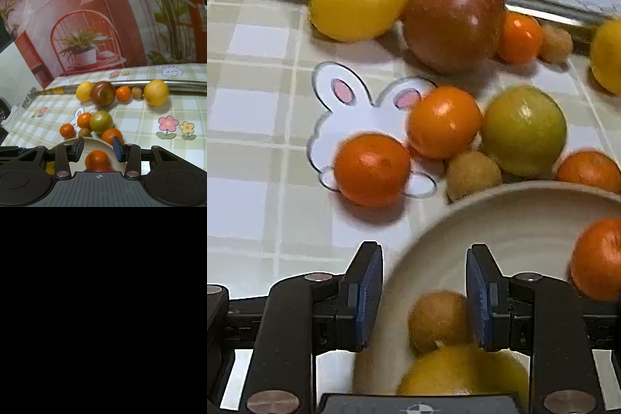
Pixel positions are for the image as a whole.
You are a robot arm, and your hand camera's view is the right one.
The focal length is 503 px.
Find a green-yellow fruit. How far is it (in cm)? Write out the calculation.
Pixel: (524, 129)
Edge pixels: (484, 112), (561, 151)
Apparent size = √((561 - 484)² + (151 - 112)²) = 86 px
Physical size ≈ 4.4 cm
Distance = focal length · physical size / apparent size = 503 · 4.4 / 86 = 25.7 cm
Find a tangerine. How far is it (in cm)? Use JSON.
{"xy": [611, 258], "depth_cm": 19.7}
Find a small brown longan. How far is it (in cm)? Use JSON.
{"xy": [439, 320], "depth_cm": 16.4}
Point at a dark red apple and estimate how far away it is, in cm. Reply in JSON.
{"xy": [453, 22], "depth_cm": 27.7}
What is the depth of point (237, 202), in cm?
21.0
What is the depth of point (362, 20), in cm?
28.3
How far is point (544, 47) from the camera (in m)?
0.341
